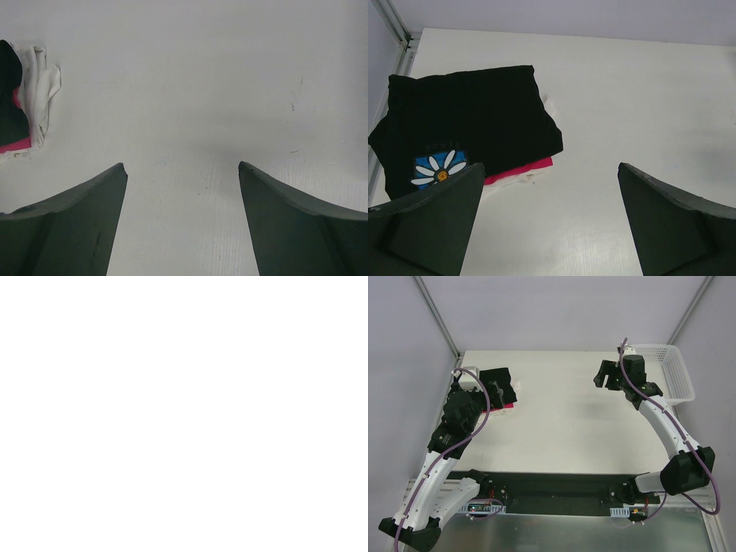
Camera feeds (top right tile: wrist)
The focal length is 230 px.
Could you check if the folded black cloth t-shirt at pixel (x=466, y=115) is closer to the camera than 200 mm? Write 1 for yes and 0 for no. 0
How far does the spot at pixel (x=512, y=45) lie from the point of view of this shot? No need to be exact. about 598 mm
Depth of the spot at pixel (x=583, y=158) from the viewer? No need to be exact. about 481 mm
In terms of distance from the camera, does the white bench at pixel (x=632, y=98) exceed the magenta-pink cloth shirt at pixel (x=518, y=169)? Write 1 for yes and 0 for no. 1
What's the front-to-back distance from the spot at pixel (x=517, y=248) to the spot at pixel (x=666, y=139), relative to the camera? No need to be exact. about 129 mm
